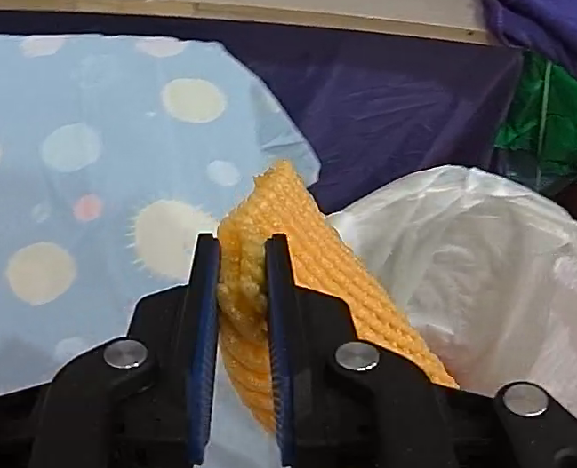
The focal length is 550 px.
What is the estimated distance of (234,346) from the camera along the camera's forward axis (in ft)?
0.41

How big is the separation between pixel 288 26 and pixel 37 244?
1.310 feet

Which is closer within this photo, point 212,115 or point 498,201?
point 498,201

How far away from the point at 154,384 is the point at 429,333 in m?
0.47

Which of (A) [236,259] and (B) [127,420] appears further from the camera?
(A) [236,259]

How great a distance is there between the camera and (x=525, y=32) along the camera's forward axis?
50.1 centimetres

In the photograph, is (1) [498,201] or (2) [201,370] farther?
(1) [498,201]

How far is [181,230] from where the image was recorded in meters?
0.36

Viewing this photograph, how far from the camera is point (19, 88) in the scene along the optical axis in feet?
1.31

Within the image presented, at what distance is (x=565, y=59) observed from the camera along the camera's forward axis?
51.7 centimetres

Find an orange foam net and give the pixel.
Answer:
(312, 241)

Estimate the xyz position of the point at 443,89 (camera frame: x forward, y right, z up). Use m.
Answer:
(0.711, 0.215, 0.190)

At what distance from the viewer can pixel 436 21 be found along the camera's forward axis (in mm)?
509

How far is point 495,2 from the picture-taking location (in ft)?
1.68

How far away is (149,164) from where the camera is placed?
1.267 feet

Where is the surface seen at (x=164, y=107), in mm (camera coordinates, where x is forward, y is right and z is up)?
(423, -100, 100)

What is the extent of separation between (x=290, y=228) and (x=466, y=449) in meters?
0.08

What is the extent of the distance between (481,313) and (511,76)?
39.1cm
